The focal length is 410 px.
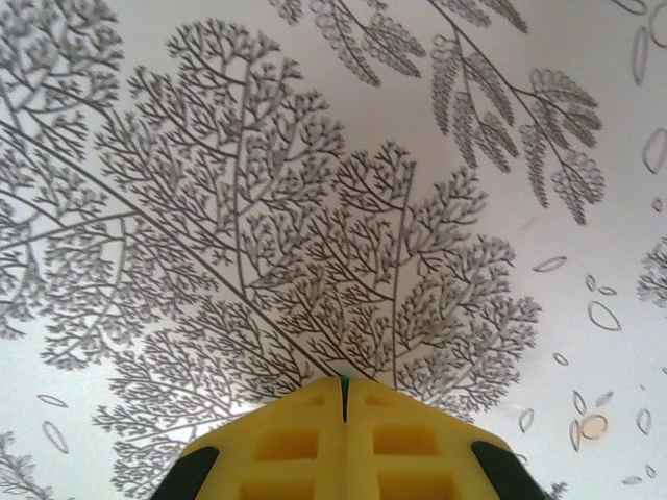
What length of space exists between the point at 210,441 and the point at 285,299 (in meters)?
0.031

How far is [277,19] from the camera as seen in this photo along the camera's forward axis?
7.1cm

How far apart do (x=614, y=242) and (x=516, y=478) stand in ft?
0.201

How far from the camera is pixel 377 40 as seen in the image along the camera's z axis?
7.4 centimetres

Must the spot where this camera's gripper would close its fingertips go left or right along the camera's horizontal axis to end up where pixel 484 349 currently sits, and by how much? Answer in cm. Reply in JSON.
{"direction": "right", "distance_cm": 3.3}

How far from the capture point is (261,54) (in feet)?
0.239

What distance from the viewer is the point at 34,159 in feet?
0.243

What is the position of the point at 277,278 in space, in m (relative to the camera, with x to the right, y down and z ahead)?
(-0.012, 0.006, 0.085)

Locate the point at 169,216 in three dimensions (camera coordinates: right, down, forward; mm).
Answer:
(-33, -7, 79)

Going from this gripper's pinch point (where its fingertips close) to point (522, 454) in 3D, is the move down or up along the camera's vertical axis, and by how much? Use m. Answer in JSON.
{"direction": "down", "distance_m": 0.019}

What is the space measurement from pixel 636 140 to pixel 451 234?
0.142ft

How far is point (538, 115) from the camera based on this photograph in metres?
0.081

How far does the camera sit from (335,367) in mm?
93

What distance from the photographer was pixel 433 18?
7.4 centimetres

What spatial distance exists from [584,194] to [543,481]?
7.8 centimetres

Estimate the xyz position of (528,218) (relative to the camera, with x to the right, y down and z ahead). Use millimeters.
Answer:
(41, -7, 87)

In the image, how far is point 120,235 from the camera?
0.261 ft

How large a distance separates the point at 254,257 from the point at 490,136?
0.053 metres

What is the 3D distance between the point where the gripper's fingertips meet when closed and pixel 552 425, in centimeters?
5.6

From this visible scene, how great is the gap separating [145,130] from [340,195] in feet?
0.126

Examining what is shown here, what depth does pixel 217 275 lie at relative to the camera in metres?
0.084

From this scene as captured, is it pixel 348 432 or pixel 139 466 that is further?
pixel 139 466

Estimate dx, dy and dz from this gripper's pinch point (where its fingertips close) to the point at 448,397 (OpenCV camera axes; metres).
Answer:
(0.025, 0.001, 0.004)
